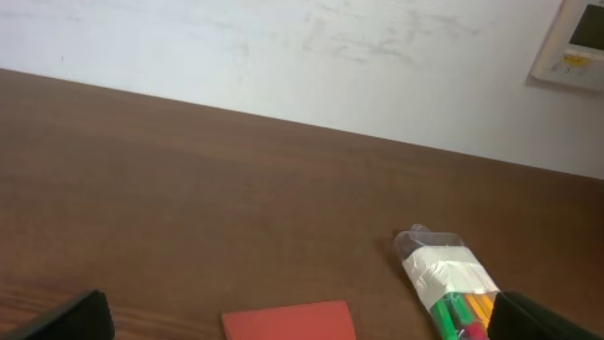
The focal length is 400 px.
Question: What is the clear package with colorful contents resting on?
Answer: The brown wooden surface

Question: From the point at [535, 132], how far is the point at [89, 69] (cm)? Reply in plain English.
Answer: My estimate is 68.9cm.

Question: How far off is the point at [213, 277] from the marker bag at [448, 284] (cm)? Reply in plain English.
Answer: About 19.1cm.

Question: Along the viewing direction, how far away is the point at [87, 83] (cm)? Reply in plain English.
Answer: It's roughly 60.4cm from the lens.

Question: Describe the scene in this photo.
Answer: A brown wooden surface stretches up to a scuffed white wall. A red object and a clear package of colorful items sit near the bottom edge, and part of a white device with a dark screen shows at the upper right. Dark gripper tips poke in at the lower corners.

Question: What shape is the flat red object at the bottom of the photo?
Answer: The part of it in view looks rectangular.

